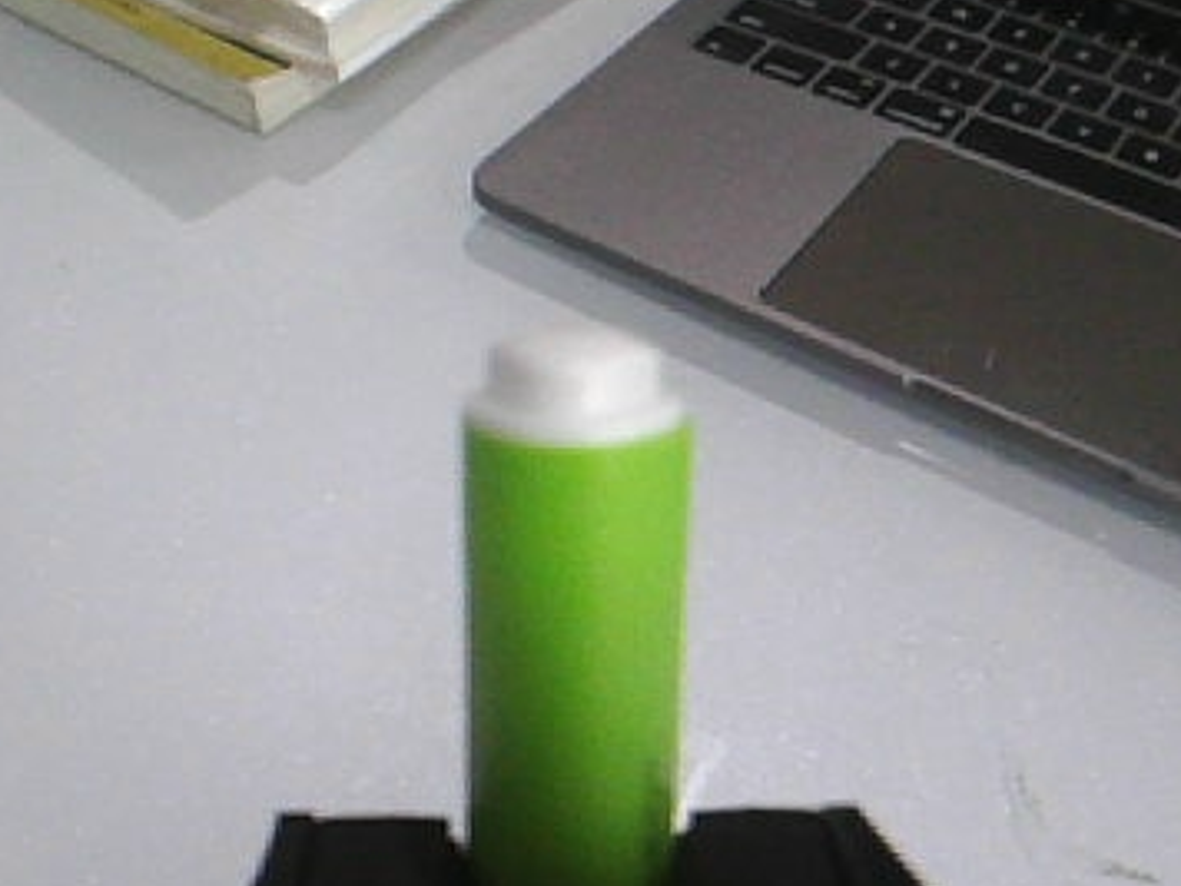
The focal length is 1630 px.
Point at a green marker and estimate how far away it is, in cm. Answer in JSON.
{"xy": [578, 449], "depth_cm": 9.5}
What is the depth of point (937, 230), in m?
0.410
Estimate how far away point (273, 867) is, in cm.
10.5
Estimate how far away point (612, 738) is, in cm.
10.3
